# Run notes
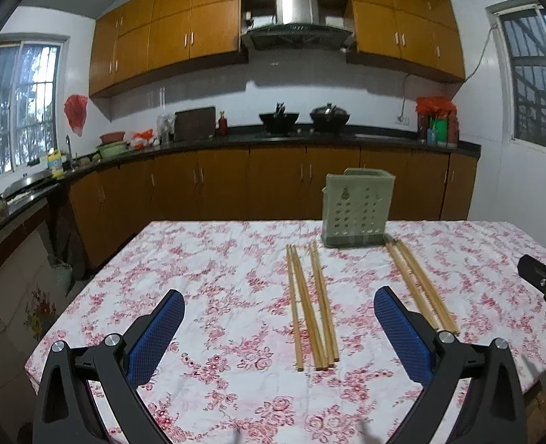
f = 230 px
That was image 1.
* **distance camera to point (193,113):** 1.89 m.
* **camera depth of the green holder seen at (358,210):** 0.41 m.
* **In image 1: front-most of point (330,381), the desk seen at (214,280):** Point (330,381).
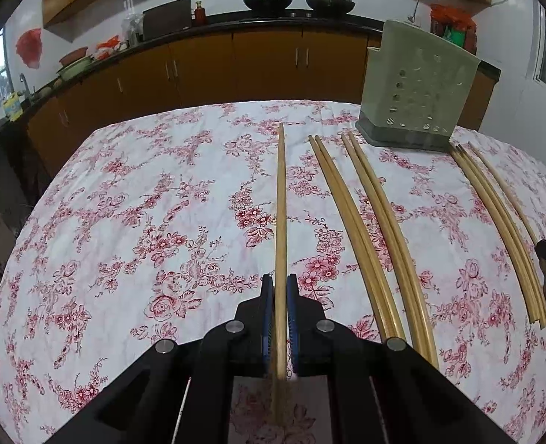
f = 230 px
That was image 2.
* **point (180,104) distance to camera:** 1.24 m.
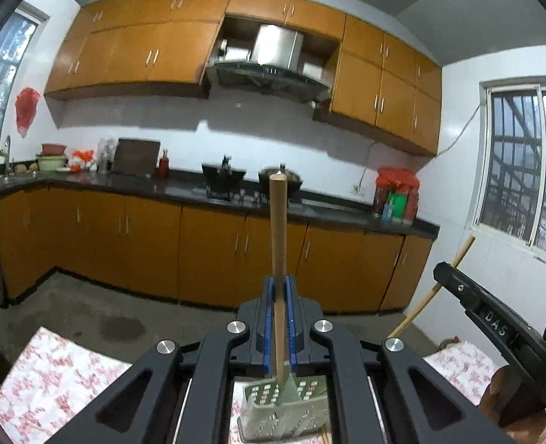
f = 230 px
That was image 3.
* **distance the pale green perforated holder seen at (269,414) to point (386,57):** 2.18 m.
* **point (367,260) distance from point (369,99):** 1.22 m.
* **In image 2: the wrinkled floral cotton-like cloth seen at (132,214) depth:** 0.17 m.
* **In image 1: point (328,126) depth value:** 1.62 m.
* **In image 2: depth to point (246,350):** 0.07 m.
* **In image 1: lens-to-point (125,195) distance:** 1.68 m.
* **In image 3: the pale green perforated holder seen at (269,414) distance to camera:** 0.19 m.
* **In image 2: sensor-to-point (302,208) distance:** 0.17 m.
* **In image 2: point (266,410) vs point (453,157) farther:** Point (453,157).
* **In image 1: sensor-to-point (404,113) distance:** 1.78 m.
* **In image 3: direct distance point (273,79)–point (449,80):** 1.73 m.
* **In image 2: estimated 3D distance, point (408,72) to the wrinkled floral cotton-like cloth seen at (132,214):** 0.29 m.
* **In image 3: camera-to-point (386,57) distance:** 1.35 m.
